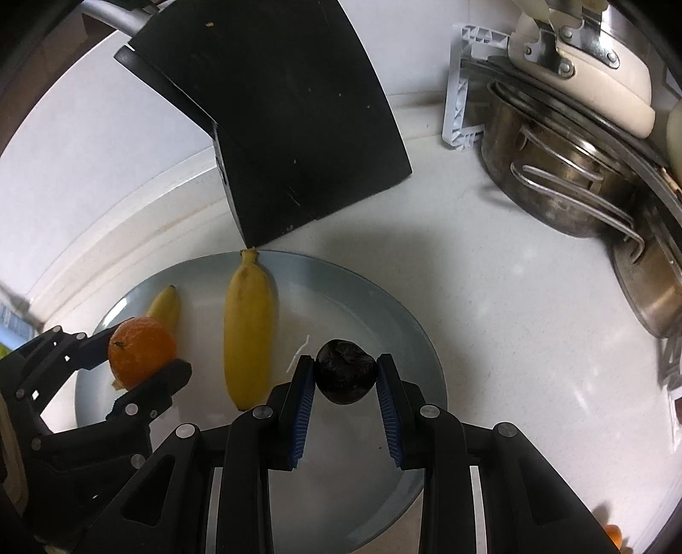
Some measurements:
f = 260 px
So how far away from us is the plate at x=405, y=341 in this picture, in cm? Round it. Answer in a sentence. The plate at x=405, y=341 is at a depth of 14 cm.
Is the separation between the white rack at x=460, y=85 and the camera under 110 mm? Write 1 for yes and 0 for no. 0
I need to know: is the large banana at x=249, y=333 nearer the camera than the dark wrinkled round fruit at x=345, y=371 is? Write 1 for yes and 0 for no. 0
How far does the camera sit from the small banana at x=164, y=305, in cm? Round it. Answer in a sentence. Relative to the camera, the small banana at x=164, y=305 sits at a depth of 17 cm.
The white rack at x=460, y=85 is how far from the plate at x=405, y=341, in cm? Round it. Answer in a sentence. A string stretched from the plate at x=405, y=341 to the white rack at x=460, y=85 would measure 26 cm.
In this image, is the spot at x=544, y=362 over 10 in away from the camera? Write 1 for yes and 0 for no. 0
